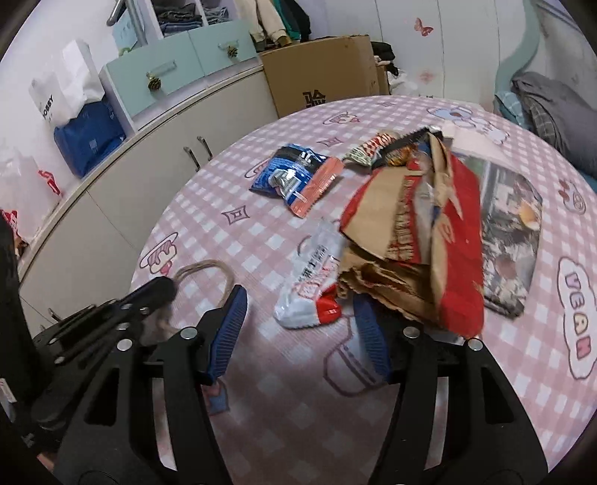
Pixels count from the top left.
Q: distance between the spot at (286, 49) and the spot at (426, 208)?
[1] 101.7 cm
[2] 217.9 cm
[1] 101.7 cm
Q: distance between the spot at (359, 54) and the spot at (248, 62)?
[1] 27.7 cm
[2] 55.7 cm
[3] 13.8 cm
[2] 55.7 cm
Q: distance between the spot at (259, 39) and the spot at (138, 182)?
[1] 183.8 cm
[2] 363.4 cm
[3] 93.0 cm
[3] 93.0 cm
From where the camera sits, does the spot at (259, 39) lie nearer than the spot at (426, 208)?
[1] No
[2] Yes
[1] No
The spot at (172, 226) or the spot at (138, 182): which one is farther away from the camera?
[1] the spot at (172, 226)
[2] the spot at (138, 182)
[2] the spot at (138, 182)
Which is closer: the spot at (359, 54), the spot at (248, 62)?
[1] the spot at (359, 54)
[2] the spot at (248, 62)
[1] the spot at (359, 54)
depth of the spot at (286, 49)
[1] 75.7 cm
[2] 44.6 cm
[1] 75.7 cm
